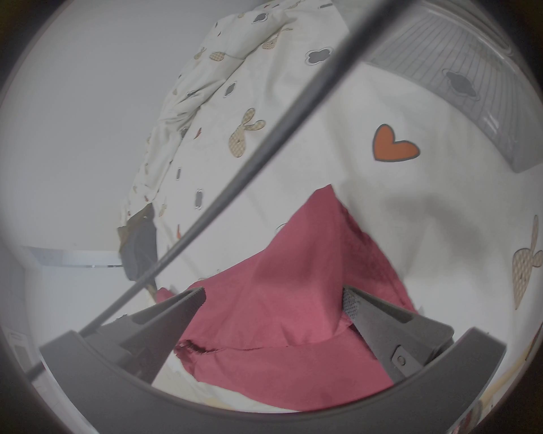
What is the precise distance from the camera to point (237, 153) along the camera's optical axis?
0.22m

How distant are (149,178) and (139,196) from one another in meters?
0.35

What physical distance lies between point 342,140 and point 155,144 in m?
0.63

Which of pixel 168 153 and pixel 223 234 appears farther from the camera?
pixel 168 153

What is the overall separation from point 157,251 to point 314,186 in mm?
677

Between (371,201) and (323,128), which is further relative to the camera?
(323,128)

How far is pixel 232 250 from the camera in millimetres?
209

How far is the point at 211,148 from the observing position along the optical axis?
0.898 ft

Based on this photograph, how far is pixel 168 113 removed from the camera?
352mm

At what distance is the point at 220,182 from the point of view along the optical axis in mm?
241

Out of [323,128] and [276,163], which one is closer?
[323,128]

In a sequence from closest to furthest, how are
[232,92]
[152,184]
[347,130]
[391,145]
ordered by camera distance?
[391,145], [347,130], [232,92], [152,184]

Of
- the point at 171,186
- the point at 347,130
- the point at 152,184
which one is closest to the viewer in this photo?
the point at 347,130

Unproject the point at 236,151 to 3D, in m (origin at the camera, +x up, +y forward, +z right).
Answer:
(0.105, 0.221, -0.056)

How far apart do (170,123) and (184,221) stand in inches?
13.55

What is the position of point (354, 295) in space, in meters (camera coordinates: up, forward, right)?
(-0.042, 0.067, 0.045)

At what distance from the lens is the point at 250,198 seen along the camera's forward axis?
0.630 ft

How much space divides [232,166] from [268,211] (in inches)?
4.24

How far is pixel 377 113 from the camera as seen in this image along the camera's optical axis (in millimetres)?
101

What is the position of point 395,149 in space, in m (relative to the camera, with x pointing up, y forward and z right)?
(0.057, 0.092, 0.104)

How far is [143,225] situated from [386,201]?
0.81 m

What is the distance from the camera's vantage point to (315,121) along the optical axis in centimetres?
14.0

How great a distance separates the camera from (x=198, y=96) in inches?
12.22
